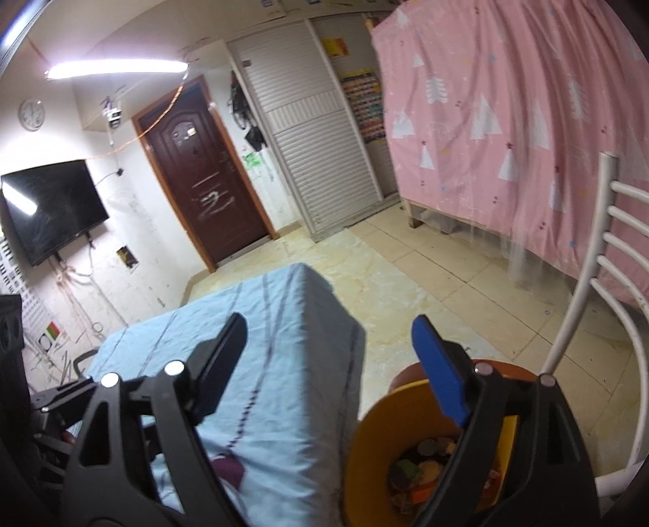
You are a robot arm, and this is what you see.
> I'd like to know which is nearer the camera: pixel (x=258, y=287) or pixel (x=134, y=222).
Pixel (x=258, y=287)
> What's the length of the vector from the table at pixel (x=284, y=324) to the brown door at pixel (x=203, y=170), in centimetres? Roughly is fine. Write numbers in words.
Two hundred sixty-three centimetres
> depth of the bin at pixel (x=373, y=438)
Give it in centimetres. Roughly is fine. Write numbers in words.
Twenty-five centimetres
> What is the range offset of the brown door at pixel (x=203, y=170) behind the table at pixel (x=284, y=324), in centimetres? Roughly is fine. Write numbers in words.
Two hundred six centimetres
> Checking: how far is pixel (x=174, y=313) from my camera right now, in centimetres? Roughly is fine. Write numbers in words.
Forty centimetres
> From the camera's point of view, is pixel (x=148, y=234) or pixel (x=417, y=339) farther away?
Pixel (x=148, y=234)
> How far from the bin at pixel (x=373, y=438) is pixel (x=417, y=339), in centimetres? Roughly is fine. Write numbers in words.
Twenty-four centimetres
